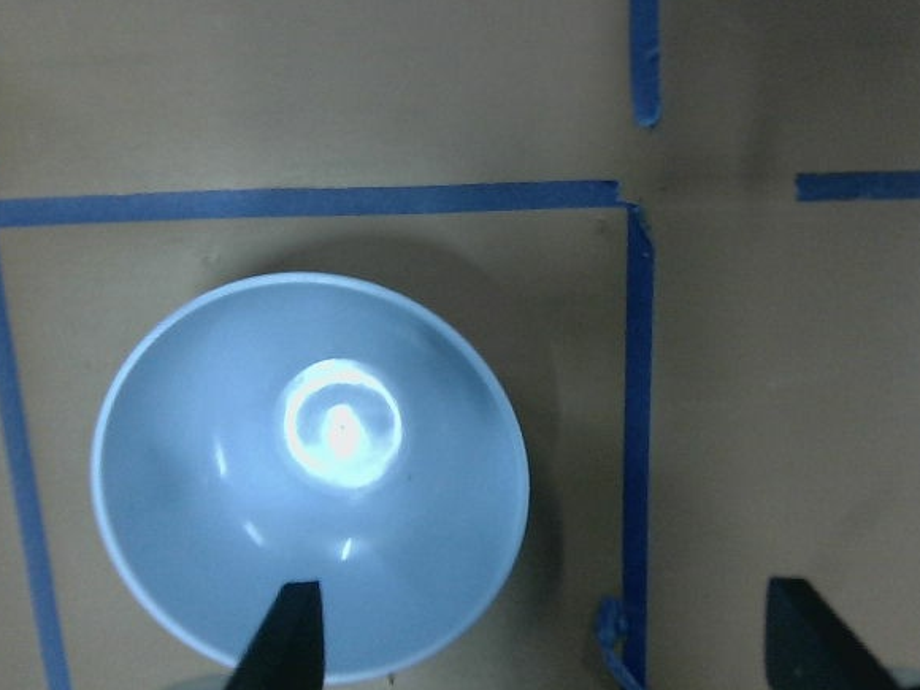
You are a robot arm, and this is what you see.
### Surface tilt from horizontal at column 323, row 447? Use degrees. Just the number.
2

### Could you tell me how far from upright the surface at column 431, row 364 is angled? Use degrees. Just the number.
48

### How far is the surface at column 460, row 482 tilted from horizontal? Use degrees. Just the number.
42

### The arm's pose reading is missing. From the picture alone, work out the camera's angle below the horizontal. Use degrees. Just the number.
75

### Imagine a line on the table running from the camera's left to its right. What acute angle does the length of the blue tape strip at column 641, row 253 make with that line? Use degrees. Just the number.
88

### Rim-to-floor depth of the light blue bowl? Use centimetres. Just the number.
4.9

